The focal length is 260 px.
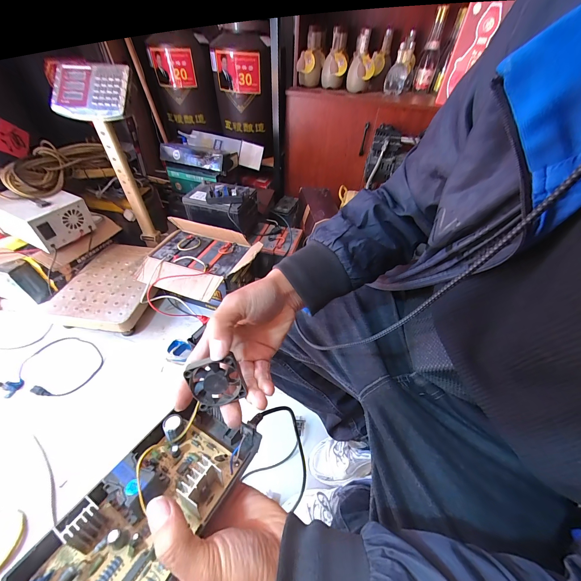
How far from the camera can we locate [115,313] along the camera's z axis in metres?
0.884

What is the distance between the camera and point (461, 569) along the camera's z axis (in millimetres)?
199

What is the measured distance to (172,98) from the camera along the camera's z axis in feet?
3.699

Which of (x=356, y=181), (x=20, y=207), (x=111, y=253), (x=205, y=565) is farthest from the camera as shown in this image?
(x=356, y=181)

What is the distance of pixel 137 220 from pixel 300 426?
101.6 centimetres

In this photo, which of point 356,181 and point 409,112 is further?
point 356,181

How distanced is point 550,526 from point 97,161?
4.762 feet

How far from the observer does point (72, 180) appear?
3.401ft

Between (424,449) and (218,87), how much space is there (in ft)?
4.346

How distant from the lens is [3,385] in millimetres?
772

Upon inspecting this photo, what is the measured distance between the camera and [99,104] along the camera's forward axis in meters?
0.760

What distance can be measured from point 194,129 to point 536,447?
148.0cm

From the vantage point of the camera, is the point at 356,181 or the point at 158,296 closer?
the point at 158,296

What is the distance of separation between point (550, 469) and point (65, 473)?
0.945 metres

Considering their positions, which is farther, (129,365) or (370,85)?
(370,85)

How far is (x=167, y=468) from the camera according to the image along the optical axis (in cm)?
26.1

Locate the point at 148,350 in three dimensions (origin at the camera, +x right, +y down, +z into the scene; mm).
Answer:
(-481, 204, 896)

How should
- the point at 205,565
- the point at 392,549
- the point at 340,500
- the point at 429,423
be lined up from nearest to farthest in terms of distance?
the point at 205,565 < the point at 392,549 < the point at 429,423 < the point at 340,500

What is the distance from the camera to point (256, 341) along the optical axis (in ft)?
1.032

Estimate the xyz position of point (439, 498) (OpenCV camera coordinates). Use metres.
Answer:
(0.159, 0.222, 0.282)

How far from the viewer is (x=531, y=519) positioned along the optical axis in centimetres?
27.0

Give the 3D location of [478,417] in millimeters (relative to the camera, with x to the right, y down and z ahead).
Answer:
(231, 156, 326)

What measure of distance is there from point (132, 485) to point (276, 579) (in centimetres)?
13.4
